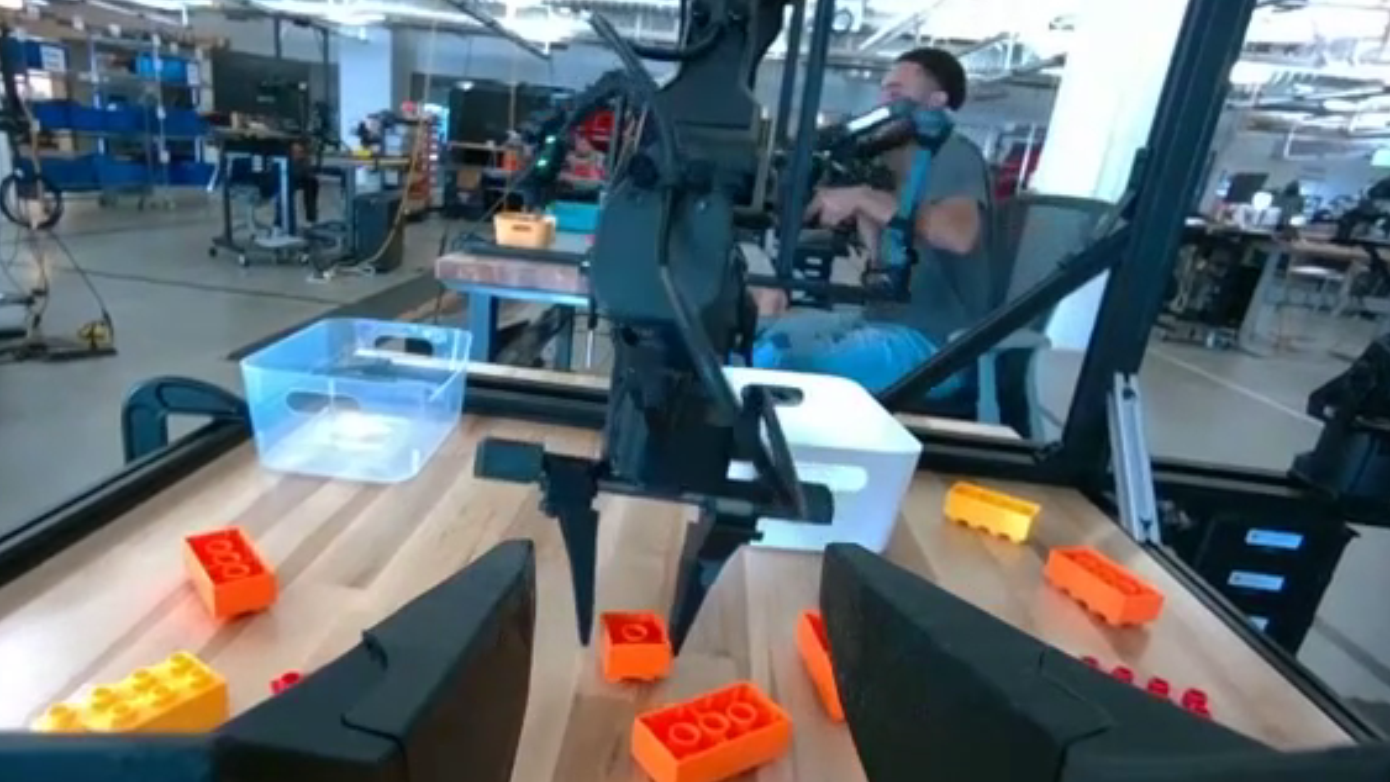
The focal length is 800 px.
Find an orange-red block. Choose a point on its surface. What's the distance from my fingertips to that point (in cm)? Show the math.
Where the fingertips would meet: at (695, 583), depth ≈ 11.0 cm
Orange-red block: at (709, 736), depth ≈ 34.7 cm
Ahead = object depth − fingertip depth = 34.7 − 11.0 = 23.7 cm
Right of the fingertips ≈ 2.9 cm
Down from the fingertips ≈ 10.8 cm
Straight-line distance = √(ahead² + right² + down²) = √(23.7² + 2.9² + 10.8²) = 26.2 cm
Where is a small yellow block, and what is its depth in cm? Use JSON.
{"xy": [986, 509], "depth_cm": 63.3}
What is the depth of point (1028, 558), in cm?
59.4
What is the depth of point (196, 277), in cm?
442.3
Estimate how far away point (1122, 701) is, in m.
0.07
